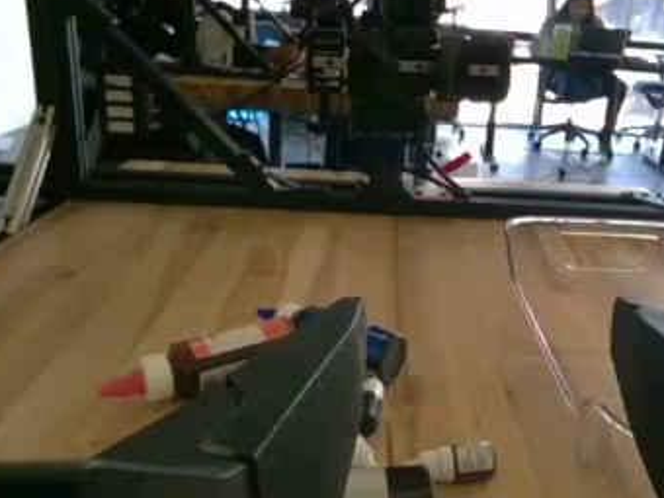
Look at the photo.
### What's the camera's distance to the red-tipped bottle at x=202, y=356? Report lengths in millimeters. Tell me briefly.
The red-tipped bottle at x=202, y=356 lies at roughly 410 millimeters from the camera.

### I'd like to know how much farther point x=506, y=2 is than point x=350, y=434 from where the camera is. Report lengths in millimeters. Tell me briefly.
From the camera, point x=506, y=2 is more distant than point x=350, y=434 by 3571 millimeters.

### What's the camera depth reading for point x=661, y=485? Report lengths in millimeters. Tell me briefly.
In camera coordinates, point x=661, y=485 has a depth of 83 millimeters.

